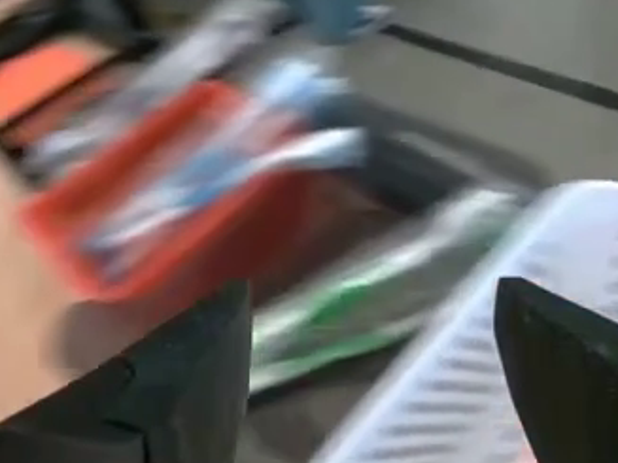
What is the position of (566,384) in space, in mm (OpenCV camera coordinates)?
(34, 20, 82)

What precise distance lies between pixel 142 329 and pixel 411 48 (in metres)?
1.846

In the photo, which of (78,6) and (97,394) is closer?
(97,394)

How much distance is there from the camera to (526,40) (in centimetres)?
185.6

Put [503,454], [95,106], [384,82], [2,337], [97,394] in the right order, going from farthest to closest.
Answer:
[384,82] → [95,106] → [2,337] → [503,454] → [97,394]

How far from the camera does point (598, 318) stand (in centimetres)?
8.6

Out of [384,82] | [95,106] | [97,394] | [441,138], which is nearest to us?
[97,394]

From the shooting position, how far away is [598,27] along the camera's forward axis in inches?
71.84

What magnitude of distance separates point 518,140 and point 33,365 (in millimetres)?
1442

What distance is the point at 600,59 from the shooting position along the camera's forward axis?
172.2cm

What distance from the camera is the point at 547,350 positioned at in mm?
87

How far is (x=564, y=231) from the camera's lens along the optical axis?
239 mm

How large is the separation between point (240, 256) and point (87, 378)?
26.9 cm

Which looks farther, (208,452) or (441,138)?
(441,138)

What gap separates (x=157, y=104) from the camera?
41.5cm

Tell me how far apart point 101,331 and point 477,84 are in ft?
5.503

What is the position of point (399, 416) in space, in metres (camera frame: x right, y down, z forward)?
(0.030, 0.060, 0.203)

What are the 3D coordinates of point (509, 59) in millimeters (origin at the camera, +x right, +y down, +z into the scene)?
(608, -522, 1818)

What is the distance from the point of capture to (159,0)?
2610mm

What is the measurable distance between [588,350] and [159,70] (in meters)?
0.392

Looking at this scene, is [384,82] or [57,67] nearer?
[57,67]

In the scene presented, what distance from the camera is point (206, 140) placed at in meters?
0.368

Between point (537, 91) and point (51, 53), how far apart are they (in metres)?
1.426
